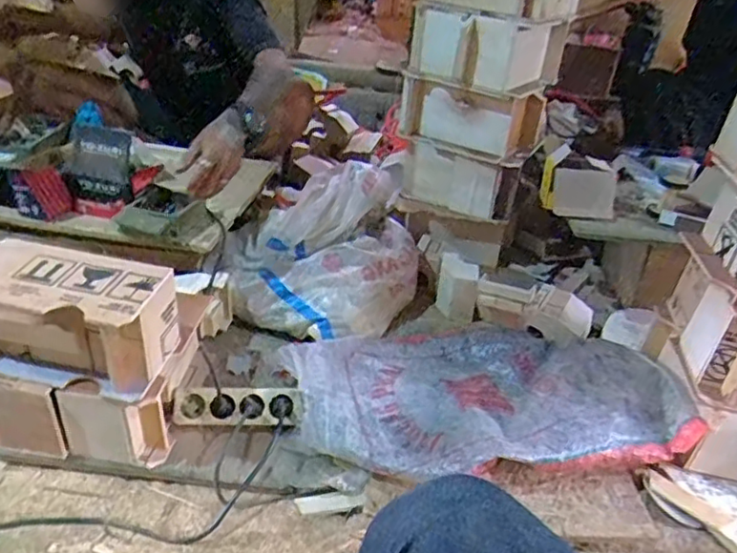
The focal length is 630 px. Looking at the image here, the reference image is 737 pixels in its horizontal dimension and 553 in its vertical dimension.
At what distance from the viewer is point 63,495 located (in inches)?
34.40

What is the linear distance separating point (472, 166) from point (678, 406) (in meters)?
0.628

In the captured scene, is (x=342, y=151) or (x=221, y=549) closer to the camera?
(x=221, y=549)

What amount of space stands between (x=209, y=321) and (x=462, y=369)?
1.428 feet

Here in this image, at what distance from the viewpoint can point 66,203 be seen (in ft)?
3.742

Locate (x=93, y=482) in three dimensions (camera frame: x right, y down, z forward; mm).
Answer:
(-391, 293, 893)

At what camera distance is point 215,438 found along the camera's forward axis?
93.8 centimetres

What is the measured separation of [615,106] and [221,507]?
154.6cm

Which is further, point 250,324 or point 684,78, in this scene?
point 684,78

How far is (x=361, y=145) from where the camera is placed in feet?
5.644

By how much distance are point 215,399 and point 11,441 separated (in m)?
0.285

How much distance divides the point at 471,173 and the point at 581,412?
0.595 m

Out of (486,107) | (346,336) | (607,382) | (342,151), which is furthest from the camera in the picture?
(342,151)

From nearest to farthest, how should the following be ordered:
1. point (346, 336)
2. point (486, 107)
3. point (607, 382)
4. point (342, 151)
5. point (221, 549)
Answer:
point (221, 549) < point (607, 382) < point (346, 336) < point (486, 107) < point (342, 151)

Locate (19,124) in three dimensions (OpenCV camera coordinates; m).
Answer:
(-0.714, -0.312, 1.289)

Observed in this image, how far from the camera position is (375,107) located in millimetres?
2109

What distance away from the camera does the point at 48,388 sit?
2.732 feet

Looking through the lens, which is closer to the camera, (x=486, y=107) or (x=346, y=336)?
(x=346, y=336)

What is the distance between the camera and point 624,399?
36.20 inches

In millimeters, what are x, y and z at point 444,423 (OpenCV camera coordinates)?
(109, 213, 909)

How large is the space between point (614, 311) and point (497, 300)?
25.8cm

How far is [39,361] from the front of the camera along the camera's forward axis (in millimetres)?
862

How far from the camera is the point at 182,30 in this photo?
4.437ft
